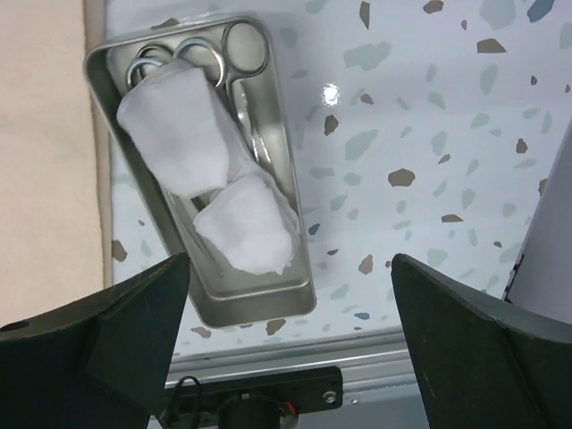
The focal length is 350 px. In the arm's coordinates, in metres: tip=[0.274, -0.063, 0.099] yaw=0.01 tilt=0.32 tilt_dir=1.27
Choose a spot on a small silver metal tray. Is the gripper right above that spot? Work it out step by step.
Small silver metal tray: at (229, 297)
Going straight down, the gripper lands at: (276, 172)
Offset right in the image ≈ -0.041 m
Offset up in the image ≈ -0.112 m
Image right, in the arm's axes = (cos(yaw), sin(yaw)) = (cos(0.01), sin(0.01)) = (1.000, 0.010)
Image up, in the arm's axes = (-sin(yaw), cos(yaw)) = (-0.010, 1.000)
Move = offset right · image right + offset up · image up = -0.041 · (1.000, 0.010) + (-0.112) · (-0.010, 1.000) = (-0.040, -0.112) m
Target = tip + move = (0.274, -0.063) + (-0.040, -0.112) = (0.234, -0.175) m
Length of the move = √((-0.040)² + (-0.112)²) = 0.119 m
Lined up (within 0.02 m)? 0.119 ≥ 0.02, so no
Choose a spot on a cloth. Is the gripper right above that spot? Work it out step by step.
Cloth: at (167, 115)
Going straight down, the gripper lands at: (276, 172)
Offset right in the image ≈ -0.056 m
Offset up in the image ≈ 0.045 m
Image right, in the arm's axes = (cos(yaw), sin(yaw)) = (cos(0.01), sin(0.01)) = (1.000, 0.010)
Image up, in the arm's axes = (-sin(yaw), cos(yaw)) = (-0.010, 1.000)
Move = offset right · image right + offset up · image up = -0.056 · (1.000, 0.010) + 0.045 · (-0.010, 1.000) = (-0.056, 0.044) m
Target = tip + move = (0.274, -0.063) + (-0.056, 0.044) = (0.218, -0.019) m
Length of the move = √((-0.056)² + 0.044²) = 0.071 m
Lined up (within 0.02 m)? 0.071 ≥ 0.02, so no
